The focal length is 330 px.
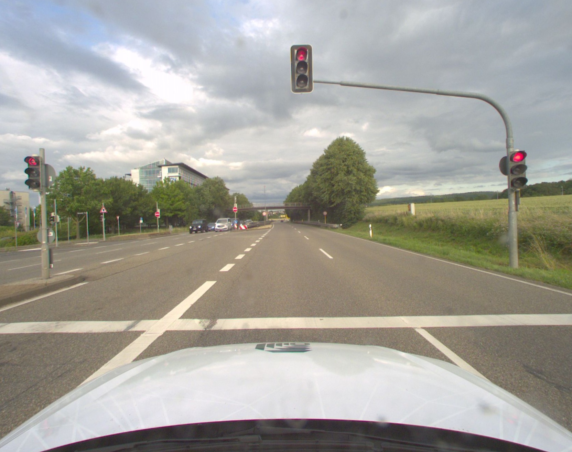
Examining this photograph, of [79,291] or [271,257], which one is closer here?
[79,291]

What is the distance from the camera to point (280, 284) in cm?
770

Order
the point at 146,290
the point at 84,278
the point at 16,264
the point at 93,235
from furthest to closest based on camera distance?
1. the point at 93,235
2. the point at 16,264
3. the point at 84,278
4. the point at 146,290

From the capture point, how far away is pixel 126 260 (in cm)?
1365

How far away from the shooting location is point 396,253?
46.4 ft

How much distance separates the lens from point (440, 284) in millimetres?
7487

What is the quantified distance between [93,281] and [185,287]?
9.61ft

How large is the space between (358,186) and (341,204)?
12.0ft

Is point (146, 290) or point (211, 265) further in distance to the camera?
point (211, 265)

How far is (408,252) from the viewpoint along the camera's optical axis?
14.4 m

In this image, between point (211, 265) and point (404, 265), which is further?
point (211, 265)

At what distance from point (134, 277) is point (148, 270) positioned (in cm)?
137

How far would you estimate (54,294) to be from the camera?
704 centimetres

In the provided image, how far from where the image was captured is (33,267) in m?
13.3

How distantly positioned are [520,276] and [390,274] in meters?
3.11

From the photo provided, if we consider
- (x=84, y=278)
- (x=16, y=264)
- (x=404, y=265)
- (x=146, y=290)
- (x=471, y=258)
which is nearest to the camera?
(x=146, y=290)

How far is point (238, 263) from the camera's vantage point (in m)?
11.4

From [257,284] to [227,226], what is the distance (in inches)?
1587

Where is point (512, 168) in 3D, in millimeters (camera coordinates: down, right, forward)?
(-1689, 6669, 9947)

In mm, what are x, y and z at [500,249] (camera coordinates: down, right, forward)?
(1014, 9326, 14741)

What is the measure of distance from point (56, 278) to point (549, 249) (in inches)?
636

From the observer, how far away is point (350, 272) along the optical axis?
30.8ft

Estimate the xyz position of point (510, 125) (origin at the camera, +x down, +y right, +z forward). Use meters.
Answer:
(-3.04, 6.83, 10.25)
